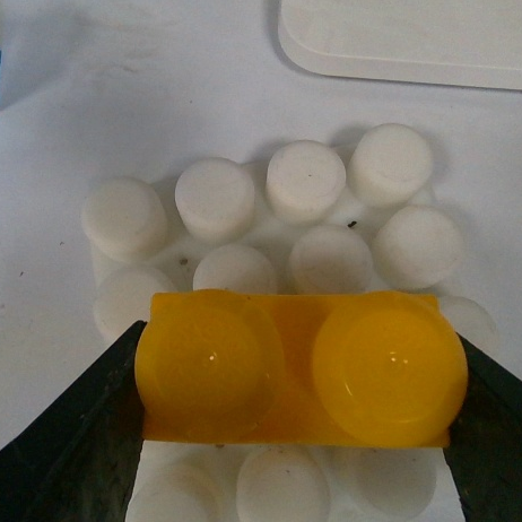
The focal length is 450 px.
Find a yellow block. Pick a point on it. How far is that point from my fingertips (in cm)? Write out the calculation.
Where the fingertips would meet: pixel (289, 339), depth ≈ 10.2 cm
Yellow block: pixel (362, 370), depth ≈ 7.4 cm
Forward = object depth − fingertip depth = 7.4 − 10.2 = -2.8 cm
Right of the fingertips ≈ 0.9 cm
Down from the fingertips ≈ 0.0 cm
Total distance = √(forward² + right² + down²) = √((-2.8)² + 0.9² + 0.0²) = 2.9 cm
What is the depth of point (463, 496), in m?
0.087
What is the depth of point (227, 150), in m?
0.184
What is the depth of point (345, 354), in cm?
7.5
